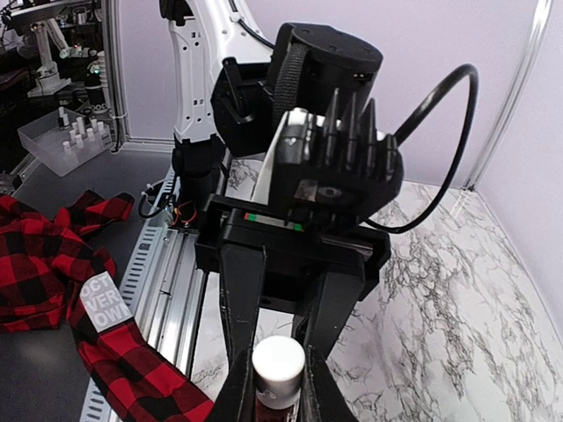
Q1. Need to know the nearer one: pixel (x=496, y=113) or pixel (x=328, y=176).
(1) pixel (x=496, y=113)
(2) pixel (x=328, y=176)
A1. (2)

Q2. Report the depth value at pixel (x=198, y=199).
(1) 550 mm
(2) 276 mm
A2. (1)

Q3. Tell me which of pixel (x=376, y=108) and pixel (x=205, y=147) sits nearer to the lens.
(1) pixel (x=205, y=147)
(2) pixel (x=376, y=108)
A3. (1)

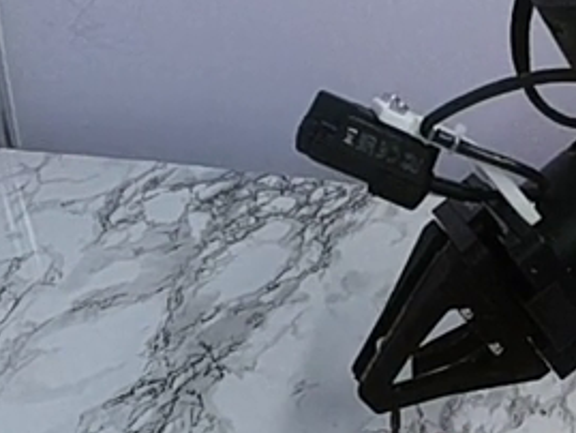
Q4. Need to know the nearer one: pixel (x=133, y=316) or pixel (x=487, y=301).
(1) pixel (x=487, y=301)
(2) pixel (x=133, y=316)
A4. (1)

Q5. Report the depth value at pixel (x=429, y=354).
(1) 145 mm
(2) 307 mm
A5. (2)

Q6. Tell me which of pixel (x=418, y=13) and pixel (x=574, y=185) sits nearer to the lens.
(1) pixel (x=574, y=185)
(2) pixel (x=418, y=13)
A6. (1)

